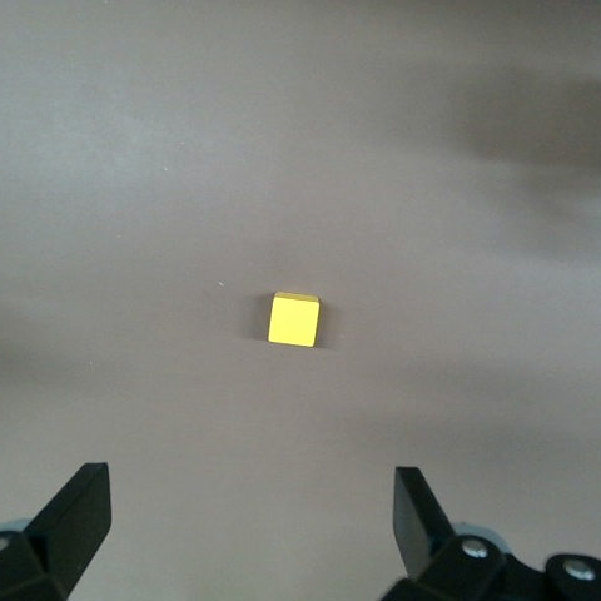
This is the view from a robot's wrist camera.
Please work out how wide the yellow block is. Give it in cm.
Approx. 5.4 cm
